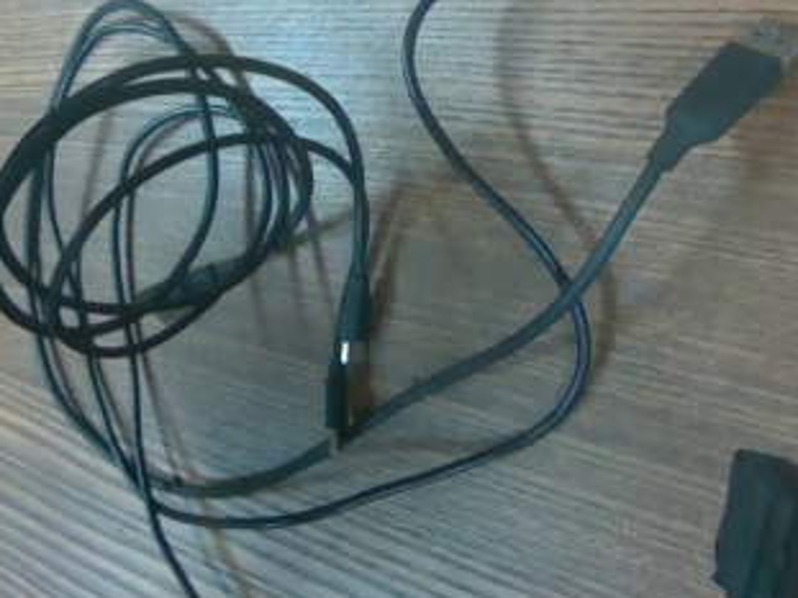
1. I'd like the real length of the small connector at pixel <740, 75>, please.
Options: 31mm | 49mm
49mm
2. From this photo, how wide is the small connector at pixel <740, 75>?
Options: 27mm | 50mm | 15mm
15mm
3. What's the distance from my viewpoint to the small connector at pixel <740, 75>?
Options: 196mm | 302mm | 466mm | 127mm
196mm
